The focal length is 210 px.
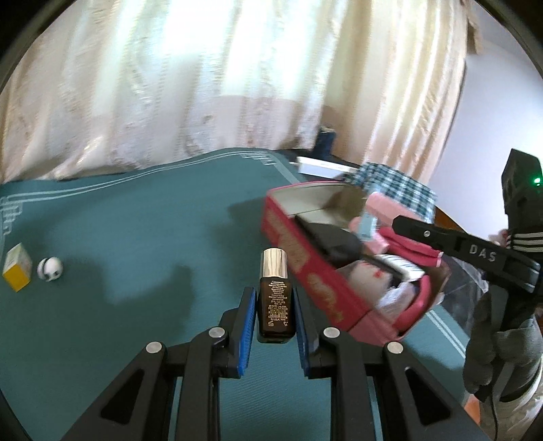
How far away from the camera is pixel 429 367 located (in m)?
0.166

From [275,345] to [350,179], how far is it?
0.390 meters

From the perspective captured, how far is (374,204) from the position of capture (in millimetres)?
191

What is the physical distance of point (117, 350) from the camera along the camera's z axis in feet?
0.464

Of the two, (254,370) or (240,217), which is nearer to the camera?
(254,370)

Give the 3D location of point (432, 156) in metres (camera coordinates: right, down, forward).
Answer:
(1.101, -0.562, 1.060)

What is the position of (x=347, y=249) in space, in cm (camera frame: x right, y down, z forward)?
(7.6, 1.2, 20.6)

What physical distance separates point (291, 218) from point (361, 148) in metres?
0.504

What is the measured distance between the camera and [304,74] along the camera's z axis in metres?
0.441

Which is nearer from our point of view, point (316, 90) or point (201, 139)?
point (201, 139)

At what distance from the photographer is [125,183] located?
34.7 cm

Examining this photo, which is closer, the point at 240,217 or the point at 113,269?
the point at 113,269

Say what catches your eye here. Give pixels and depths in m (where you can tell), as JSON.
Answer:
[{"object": "green mat", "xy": [135, 220], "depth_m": 0.277}, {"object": "small dark bottle", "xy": [273, 305], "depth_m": 0.106}, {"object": "yellow-and-white cube", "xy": [17, 271]}, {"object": "cream curtain", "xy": [220, 84], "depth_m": 0.352}, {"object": "red box", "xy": [315, 285], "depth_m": 0.223}]

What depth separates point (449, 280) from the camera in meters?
0.283

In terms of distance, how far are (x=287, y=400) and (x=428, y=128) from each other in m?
1.315

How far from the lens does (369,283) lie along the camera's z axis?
0.623 ft

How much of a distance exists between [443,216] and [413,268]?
249.1cm

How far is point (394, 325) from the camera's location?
181mm
